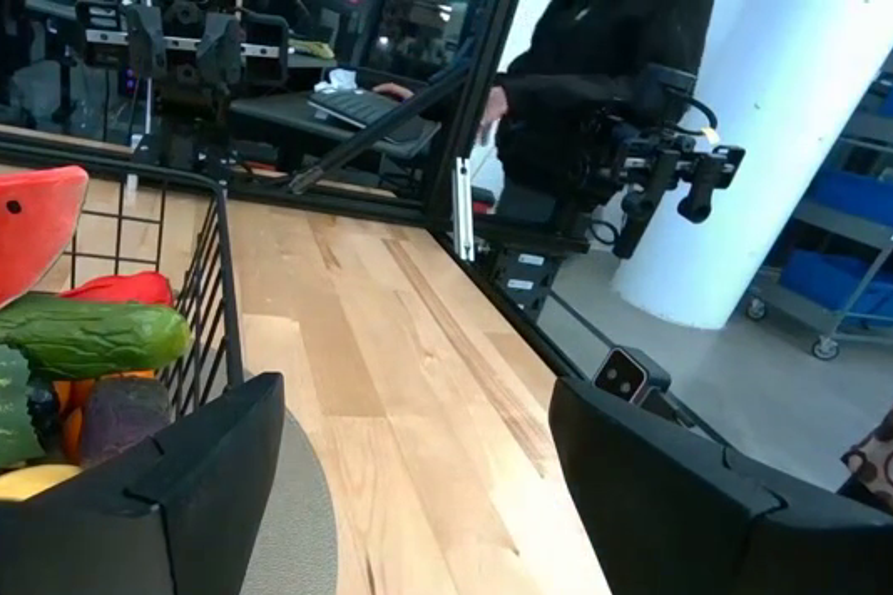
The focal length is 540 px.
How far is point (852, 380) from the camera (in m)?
3.464
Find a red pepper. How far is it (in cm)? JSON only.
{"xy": [141, 286], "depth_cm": 33.9}
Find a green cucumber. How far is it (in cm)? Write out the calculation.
Position in the image: (82, 340)
Edges: (72, 379), (80, 300)
Size in pixels = √((80 - 72)² + (379 - 300)²) = 79 px
True size ≈ 3.8 cm
Distance from the camera = focal length × true size / size in pixels = 540 × 3.8 / 79 = 26.0 cm
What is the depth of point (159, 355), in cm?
25.9
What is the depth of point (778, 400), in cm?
289.6
